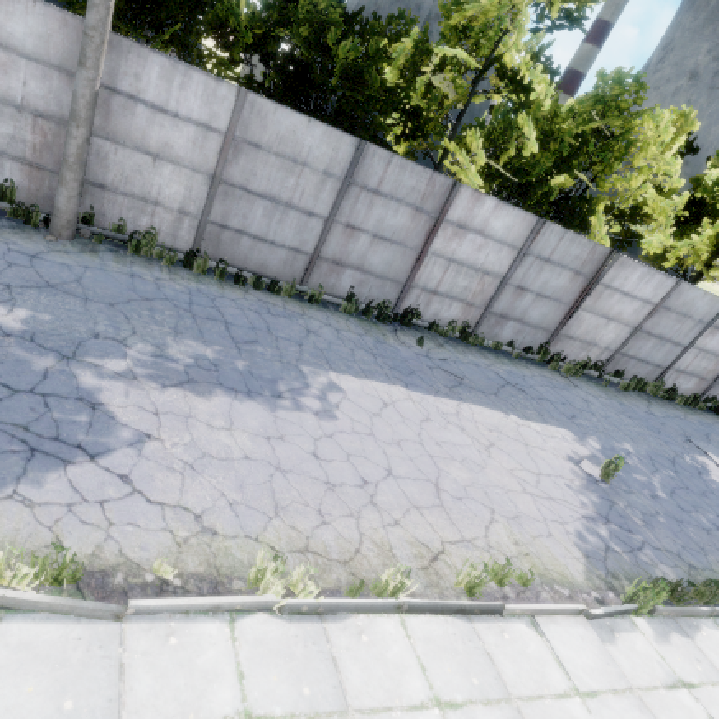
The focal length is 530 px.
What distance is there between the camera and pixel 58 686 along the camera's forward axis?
3.57 m

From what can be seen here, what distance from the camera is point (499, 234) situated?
1522 cm

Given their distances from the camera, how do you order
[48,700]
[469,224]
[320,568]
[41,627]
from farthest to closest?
1. [469,224]
2. [320,568]
3. [41,627]
4. [48,700]

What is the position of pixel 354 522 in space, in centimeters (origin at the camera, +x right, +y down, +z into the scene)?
(-9, 215, 681)

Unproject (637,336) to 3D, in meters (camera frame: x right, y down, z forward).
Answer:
(9.18, -0.67, 19.18)

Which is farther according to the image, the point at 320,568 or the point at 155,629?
the point at 320,568

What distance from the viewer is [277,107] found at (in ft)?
37.4

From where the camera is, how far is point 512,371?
51.1ft

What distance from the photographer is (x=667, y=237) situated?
22.3m

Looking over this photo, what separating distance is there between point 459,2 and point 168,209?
897cm

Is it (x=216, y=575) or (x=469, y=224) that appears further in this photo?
(x=469, y=224)

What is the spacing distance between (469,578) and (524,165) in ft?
38.9

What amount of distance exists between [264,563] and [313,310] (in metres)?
8.37

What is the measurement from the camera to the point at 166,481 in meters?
5.88

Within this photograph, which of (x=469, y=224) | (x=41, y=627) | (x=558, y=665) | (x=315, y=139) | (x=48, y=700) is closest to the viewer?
(x=48, y=700)

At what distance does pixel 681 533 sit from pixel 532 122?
10774 mm

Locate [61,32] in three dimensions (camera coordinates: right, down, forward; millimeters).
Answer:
(-5457, -5938, 9413)

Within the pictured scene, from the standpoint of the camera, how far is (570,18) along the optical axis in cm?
1520

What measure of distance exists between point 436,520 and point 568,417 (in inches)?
307

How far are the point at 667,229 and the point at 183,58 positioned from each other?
60.6 feet

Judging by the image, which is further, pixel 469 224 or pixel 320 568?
pixel 469 224

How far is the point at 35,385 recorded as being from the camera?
6209 millimetres

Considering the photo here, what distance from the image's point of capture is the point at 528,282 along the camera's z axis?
1637 centimetres
